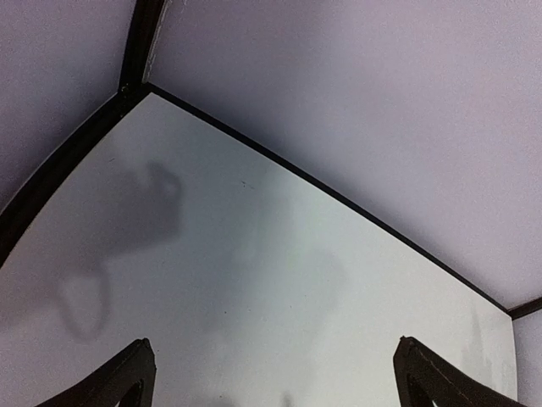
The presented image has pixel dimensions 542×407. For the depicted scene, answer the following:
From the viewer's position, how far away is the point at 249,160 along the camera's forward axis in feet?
1.42

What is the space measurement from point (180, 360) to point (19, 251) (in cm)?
19.9

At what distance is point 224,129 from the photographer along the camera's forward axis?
46.7cm

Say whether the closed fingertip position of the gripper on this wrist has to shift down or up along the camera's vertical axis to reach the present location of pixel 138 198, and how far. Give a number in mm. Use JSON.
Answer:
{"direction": "up", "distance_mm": 61}

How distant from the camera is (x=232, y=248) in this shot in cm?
34.4

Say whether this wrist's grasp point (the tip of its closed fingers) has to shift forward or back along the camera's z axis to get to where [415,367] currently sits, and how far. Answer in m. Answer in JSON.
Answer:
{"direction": "back", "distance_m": 0.020}

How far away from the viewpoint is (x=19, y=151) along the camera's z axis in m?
0.25

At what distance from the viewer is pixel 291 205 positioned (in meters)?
0.42

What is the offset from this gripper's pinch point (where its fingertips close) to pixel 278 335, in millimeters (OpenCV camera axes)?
(13, 95, 218)

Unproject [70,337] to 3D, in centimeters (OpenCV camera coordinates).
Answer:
(-18.0, 12.3, 21.0)

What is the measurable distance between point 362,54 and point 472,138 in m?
0.21

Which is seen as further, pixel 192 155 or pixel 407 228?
pixel 407 228

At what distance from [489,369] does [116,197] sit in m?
0.81

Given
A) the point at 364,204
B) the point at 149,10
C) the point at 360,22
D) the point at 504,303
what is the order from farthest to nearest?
the point at 504,303, the point at 364,204, the point at 149,10, the point at 360,22

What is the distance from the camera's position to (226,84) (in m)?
0.42

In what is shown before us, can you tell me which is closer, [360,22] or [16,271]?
[16,271]

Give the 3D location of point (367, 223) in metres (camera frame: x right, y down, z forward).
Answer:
(0.180, 0.033, 0.488)

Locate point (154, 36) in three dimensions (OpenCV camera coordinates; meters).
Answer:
(-0.170, -0.261, 0.378)

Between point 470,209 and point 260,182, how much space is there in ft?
1.31

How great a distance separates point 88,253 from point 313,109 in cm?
35.3

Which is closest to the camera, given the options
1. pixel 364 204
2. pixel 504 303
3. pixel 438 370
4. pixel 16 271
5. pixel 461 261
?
pixel 438 370

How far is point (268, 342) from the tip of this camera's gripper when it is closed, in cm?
23.1

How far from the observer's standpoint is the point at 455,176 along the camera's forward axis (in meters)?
0.42

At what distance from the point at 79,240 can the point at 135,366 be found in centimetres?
23.4

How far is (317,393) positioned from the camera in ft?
0.95

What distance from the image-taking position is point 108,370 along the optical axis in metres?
0.07
